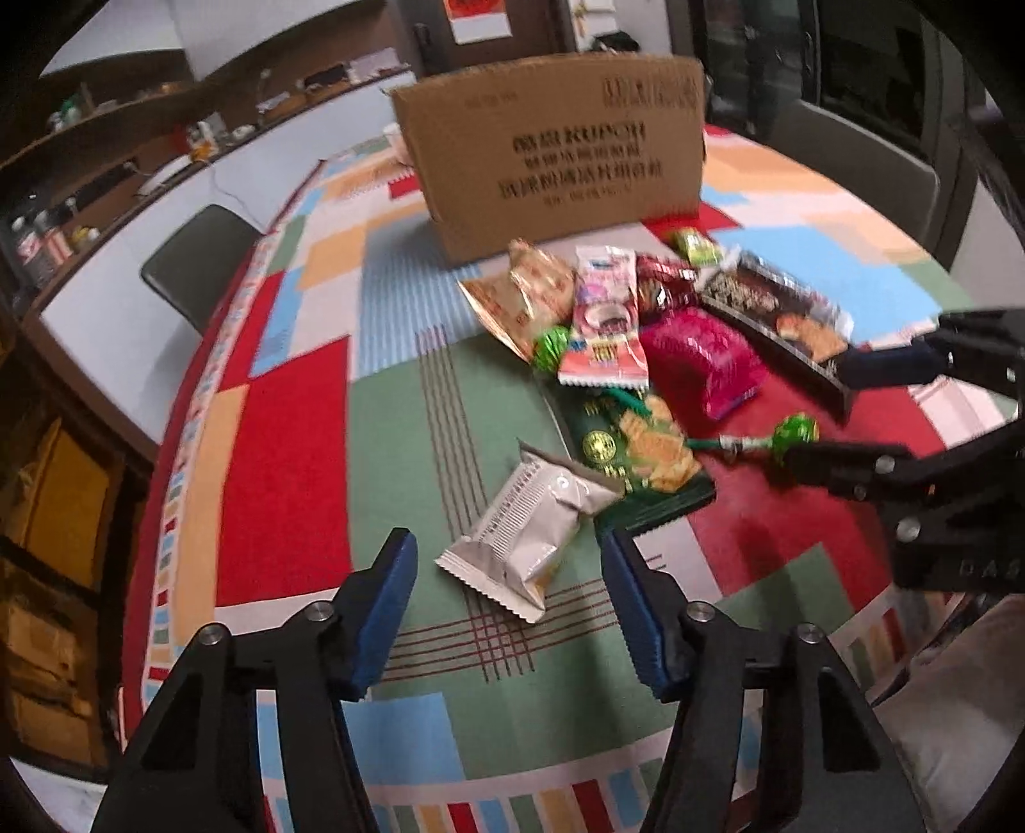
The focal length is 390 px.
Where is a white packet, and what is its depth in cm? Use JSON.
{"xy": [532, 532], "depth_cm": 13.5}
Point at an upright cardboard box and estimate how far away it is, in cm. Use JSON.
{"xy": [551, 148], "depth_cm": 21.5}
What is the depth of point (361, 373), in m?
0.237
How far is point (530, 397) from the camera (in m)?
0.198
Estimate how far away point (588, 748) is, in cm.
10.5
